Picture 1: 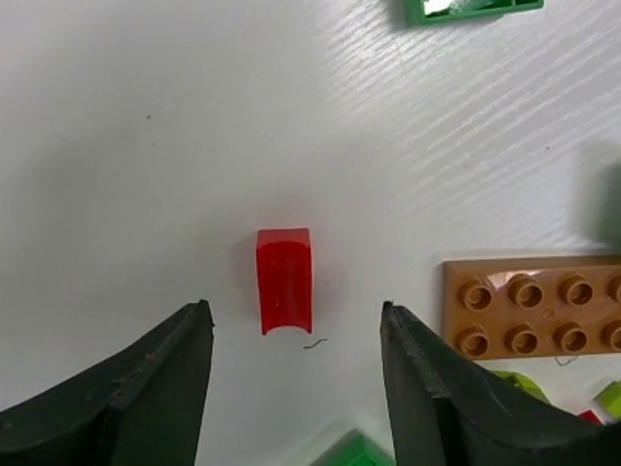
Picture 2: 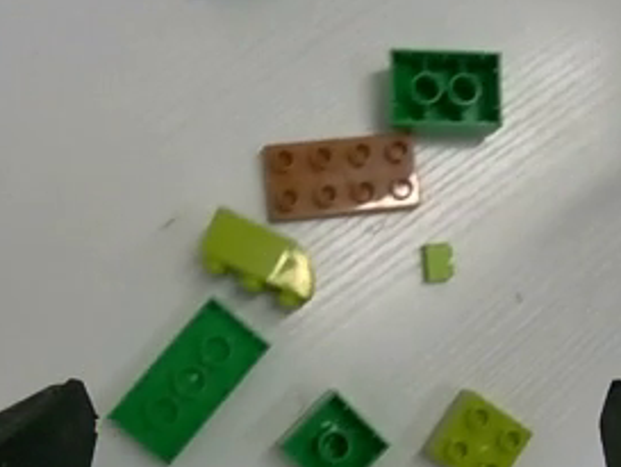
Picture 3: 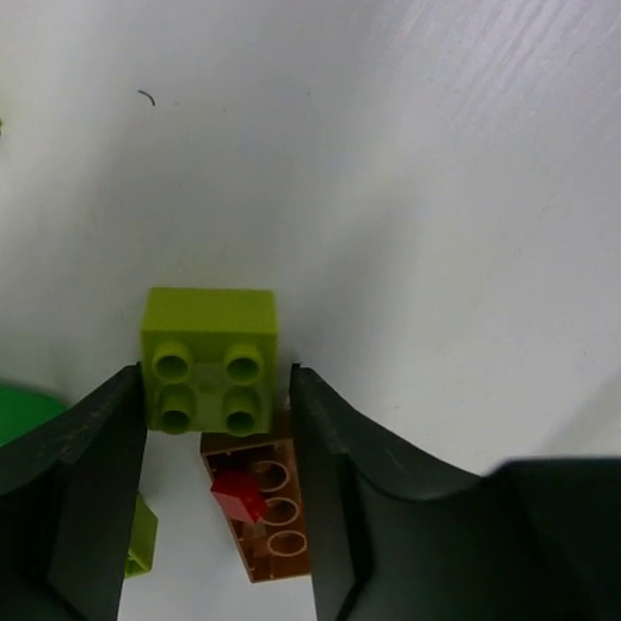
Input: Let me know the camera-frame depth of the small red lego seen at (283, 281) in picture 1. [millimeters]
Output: 178 mm
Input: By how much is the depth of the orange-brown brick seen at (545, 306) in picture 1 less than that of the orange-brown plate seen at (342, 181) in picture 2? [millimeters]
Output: 186 mm
